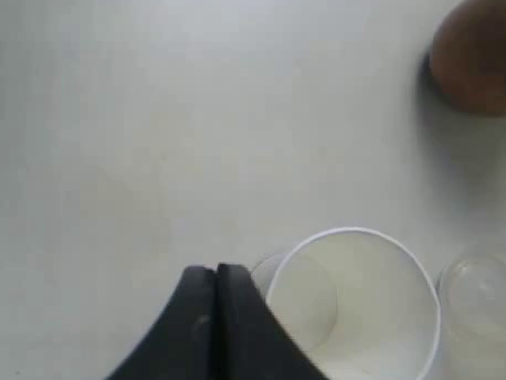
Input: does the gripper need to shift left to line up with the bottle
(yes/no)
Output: no
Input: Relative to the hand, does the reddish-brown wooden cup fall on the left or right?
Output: Compared with the jaws, the reddish-brown wooden cup is off to the right.
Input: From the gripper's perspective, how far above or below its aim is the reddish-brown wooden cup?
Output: In the tool frame, the up-or-down offset from the tool line to the reddish-brown wooden cup is 3.1 centimeters up.
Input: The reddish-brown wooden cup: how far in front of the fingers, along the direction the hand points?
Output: The axial distance from the jaws to the reddish-brown wooden cup is 17.9 centimeters.
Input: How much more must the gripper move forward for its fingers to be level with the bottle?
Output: Ignoring sideways offset, the bottle is ahead of the fingertips along the gripper's pointing direction by 17.2 centimeters.
